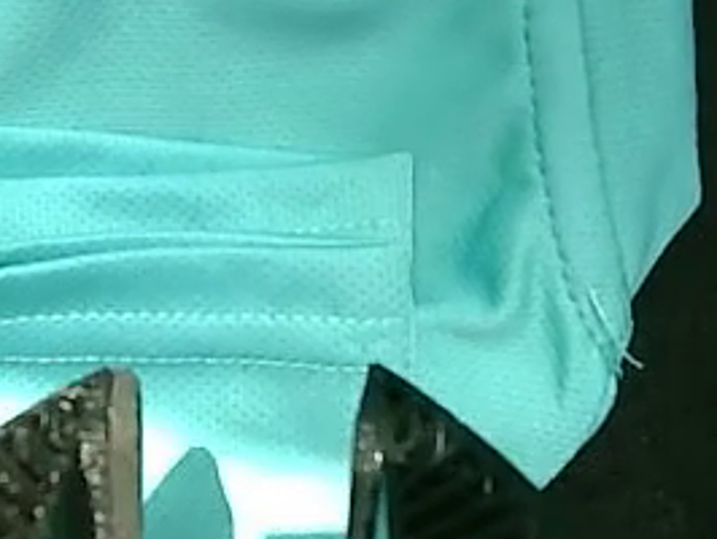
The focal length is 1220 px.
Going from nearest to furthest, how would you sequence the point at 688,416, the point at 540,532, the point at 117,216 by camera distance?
the point at 540,532
the point at 117,216
the point at 688,416

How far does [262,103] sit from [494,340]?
46mm

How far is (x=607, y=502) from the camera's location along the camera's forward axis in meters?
0.215

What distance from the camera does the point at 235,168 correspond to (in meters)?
0.167

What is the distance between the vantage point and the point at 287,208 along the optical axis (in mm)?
164

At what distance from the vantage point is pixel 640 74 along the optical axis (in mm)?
184

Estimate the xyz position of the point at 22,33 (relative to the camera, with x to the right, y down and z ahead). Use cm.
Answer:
(-4.7, -3.3, 16.6)

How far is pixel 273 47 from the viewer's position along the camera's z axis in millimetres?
175

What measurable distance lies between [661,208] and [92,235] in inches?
3.30

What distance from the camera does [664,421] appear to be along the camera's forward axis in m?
0.211

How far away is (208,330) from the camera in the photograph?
163mm

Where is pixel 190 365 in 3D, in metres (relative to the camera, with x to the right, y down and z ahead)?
(-0.022, 0.013, 0.164)

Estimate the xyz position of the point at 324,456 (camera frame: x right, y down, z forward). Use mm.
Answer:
(-5, 25, 167)

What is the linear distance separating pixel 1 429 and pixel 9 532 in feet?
0.057

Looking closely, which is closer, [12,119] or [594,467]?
[12,119]

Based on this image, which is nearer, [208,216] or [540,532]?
[540,532]

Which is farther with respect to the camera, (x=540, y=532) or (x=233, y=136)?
(x=233, y=136)

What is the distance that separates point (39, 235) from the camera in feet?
0.521

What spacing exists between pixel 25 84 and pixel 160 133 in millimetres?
20

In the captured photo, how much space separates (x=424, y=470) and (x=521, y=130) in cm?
7.3

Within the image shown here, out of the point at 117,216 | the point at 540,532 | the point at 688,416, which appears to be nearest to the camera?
the point at 540,532

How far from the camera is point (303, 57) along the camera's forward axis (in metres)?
0.176

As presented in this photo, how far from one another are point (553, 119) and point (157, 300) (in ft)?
0.203
